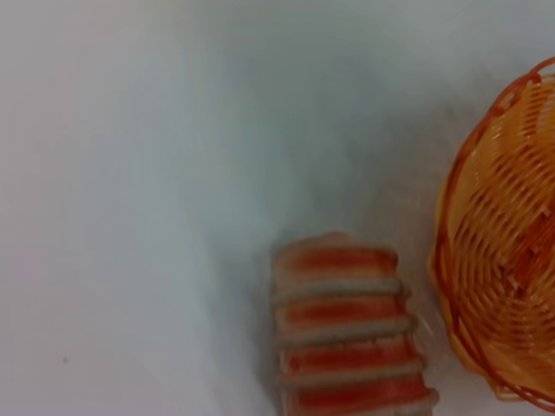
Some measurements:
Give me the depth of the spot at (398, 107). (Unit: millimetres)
Approx. 279 millimetres.
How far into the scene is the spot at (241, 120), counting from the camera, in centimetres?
Approx. 25.0 centimetres.
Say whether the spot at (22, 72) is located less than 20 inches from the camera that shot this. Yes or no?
Yes.
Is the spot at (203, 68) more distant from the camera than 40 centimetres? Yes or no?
No.
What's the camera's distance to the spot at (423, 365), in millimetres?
Approx. 200 millimetres.
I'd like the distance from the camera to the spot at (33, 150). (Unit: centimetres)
Approx. 21.8 centimetres.
